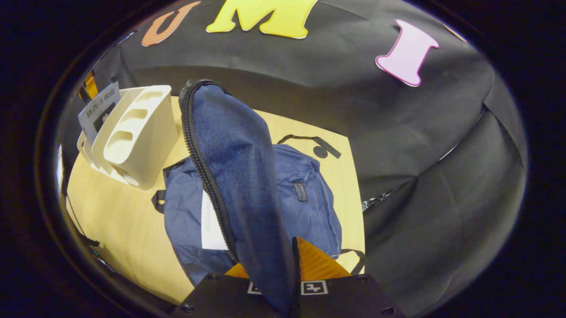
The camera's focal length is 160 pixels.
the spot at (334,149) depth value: 58.4 centimeters
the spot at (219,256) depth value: 23.4 centimeters
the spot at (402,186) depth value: 65.8 centimeters
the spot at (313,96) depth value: 52.8 centimeters
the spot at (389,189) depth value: 71.2 centimeters
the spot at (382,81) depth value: 39.8 centimeters
